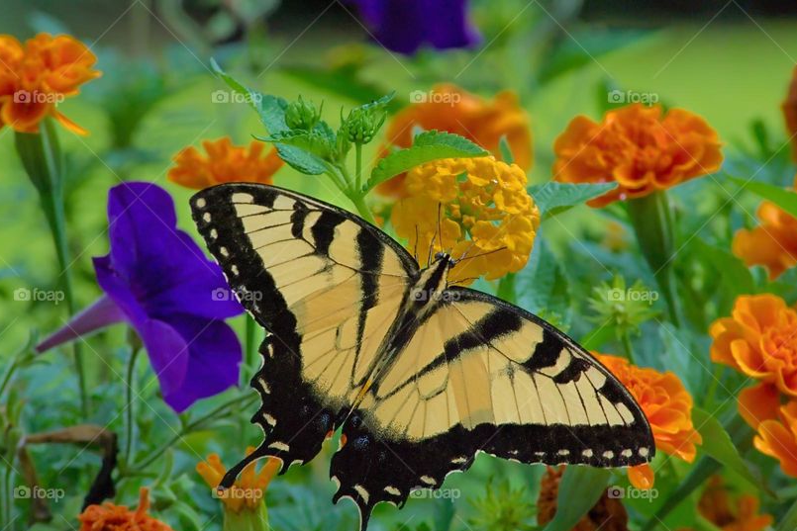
Along the camera's viewing axis, the purple petunia flower located at (x=163, y=297) is 36.8 cm out.
The depth of point (x=210, y=309) is 36.5 cm.
Measured in 3D, the distance from point (x=338, y=294) to the purple petunia flower located at (x=163, y=297) is 5.0 cm.
